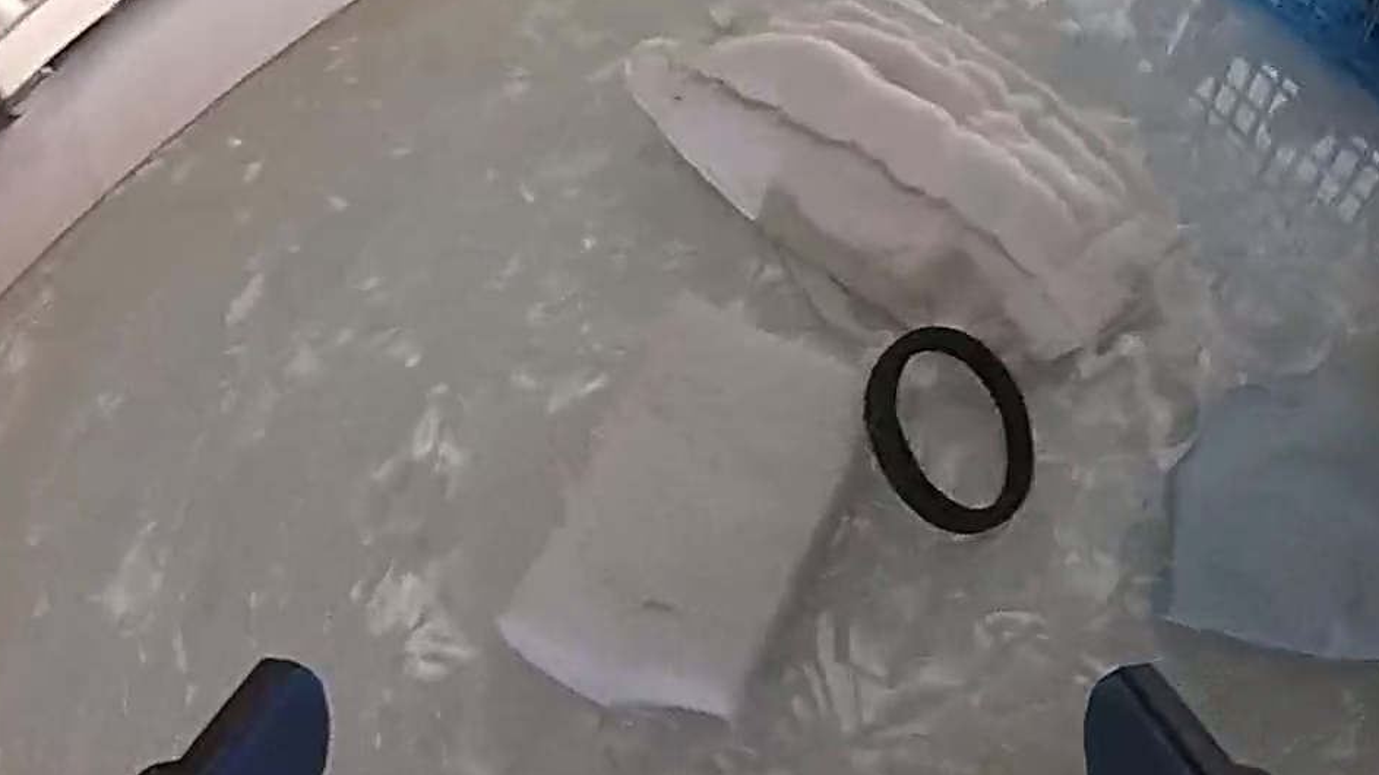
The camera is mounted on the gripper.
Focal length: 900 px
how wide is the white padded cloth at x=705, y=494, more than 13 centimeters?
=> No.
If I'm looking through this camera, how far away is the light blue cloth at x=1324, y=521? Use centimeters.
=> 17.9 centimeters.
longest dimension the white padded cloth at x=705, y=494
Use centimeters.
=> 9.3 centimeters.
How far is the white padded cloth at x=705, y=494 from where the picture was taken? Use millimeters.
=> 199 millimeters.
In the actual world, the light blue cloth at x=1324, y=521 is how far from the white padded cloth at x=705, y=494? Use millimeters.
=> 153 millimeters.
